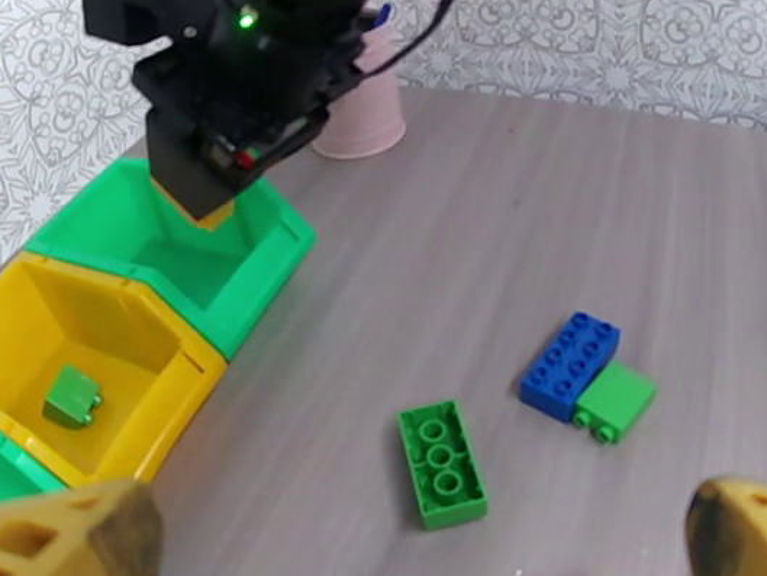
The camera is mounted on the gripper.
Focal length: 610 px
After a pan to centre the blue lego seen at (566, 369) that goes twice as far as needed, on which side of centre does the blue lego seen at (566, 369) end up, right or left? Answer: Left
If the green brick seen at (441, 457) were pushed straight toward the blue lego seen at (566, 369), which way would it move from the camera's view, right or left? Answer: Right
